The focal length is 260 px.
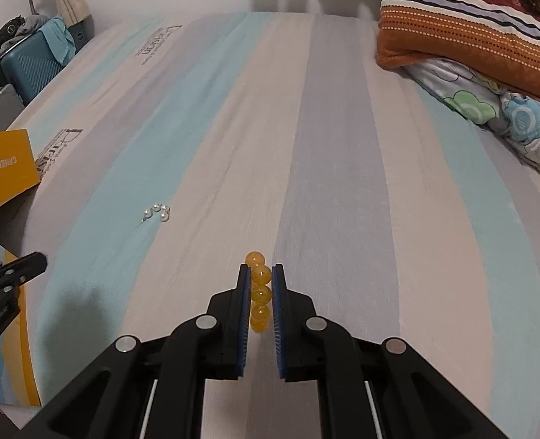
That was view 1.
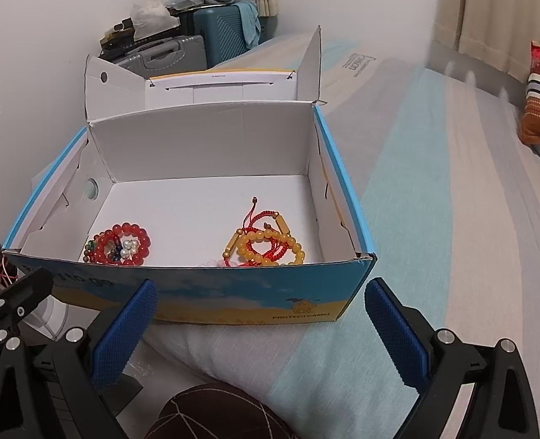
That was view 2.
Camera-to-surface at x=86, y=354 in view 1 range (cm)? Approximately 21.3 cm.
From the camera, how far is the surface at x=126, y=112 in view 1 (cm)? About 46.7 cm from the camera.
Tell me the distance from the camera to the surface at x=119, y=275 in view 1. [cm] Roughly 26.9 cm.
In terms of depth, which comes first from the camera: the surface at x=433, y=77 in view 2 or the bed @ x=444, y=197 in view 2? Pretty sure it's the bed @ x=444, y=197 in view 2.
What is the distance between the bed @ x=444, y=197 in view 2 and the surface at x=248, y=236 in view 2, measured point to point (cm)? They're about 32.7 cm apart.
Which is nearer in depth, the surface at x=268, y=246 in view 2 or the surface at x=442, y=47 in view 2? I'd say the surface at x=268, y=246 in view 2.
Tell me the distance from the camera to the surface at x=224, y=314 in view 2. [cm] The surface at x=224, y=314 in view 2 sits about 21.1 cm away.
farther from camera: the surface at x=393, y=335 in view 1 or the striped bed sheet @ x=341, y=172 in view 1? The striped bed sheet @ x=341, y=172 in view 1 is further away.
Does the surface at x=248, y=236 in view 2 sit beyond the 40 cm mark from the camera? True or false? False
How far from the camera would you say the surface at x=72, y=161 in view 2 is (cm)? Close to 26.7 cm.
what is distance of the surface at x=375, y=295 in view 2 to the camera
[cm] Depth: 9.9 cm.
